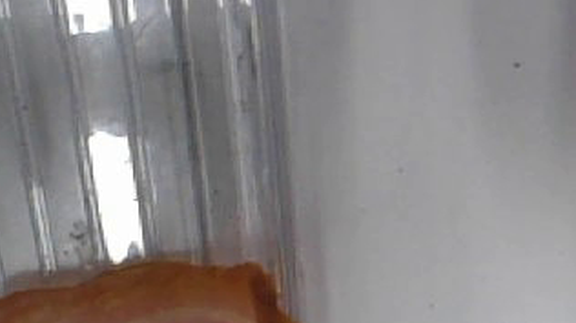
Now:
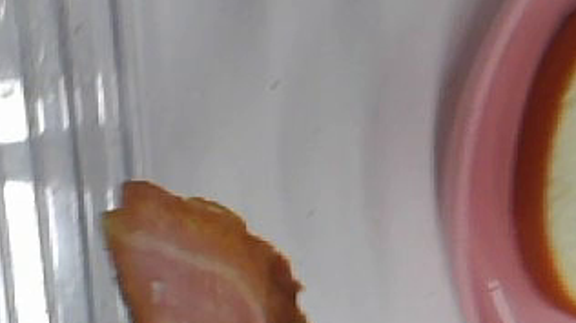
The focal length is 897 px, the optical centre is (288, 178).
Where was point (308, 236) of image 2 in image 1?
[506, 94]
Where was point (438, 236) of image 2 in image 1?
out of view
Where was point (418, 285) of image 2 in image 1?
out of view
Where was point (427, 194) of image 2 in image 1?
out of view
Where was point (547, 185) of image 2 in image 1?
out of view
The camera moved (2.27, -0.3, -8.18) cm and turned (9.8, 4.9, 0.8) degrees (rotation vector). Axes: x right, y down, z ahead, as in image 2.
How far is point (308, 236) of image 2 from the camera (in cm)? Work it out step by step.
Same point in image 1: (506, 94)
Lens distortion: small
With the camera's turn undone = (506, 94) rotated by (-9.8, -4.9, -0.8) degrees = (426, 246)
Parallax in x = 426 - 308 = 118 px
Pixels from centre = 426 - 288 = 138 px
Depth = (focal length * move right - pixels from centre * move ahead) / parallax = (897 * 2.27 - 138 * (-8.18)) / 118 = (2036.19 - (-1128.84)) / 118 = 3165.03 / 118 = 26.8 cm
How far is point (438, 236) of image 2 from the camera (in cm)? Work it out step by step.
Same point in image 1: out of view, so can't triangulate
Estimated depth ≈ 27.8 cm
